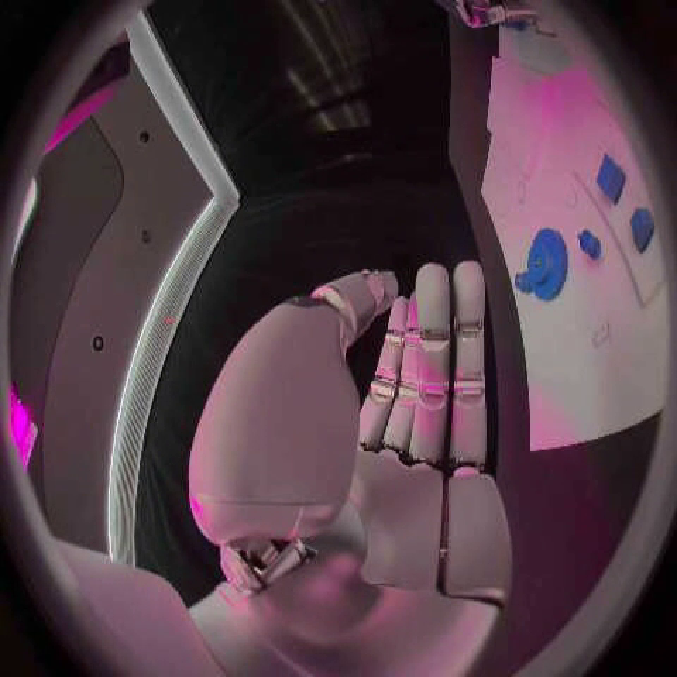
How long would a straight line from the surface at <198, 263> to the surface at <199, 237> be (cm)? approximately 17.3 cm
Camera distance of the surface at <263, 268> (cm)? approximately 94.8 cm
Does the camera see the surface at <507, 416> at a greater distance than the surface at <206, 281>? no
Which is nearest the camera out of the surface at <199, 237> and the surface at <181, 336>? the surface at <181, 336>
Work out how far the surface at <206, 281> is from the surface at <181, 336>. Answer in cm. approximately 35.8 cm
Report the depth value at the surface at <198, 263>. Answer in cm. approximately 121.5 cm
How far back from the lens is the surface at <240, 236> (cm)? approximately 118.3 cm
